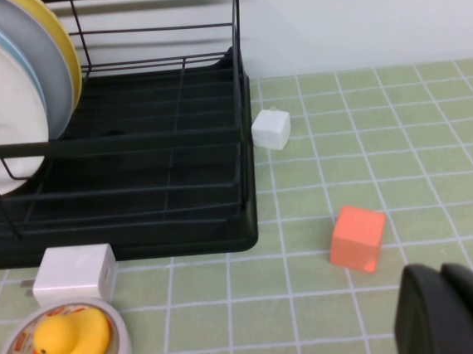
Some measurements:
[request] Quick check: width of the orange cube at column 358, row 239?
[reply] 0.04 m
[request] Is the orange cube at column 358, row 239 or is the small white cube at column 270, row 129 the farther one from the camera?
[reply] The small white cube
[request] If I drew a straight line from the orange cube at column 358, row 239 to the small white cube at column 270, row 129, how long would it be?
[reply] 0.19 m
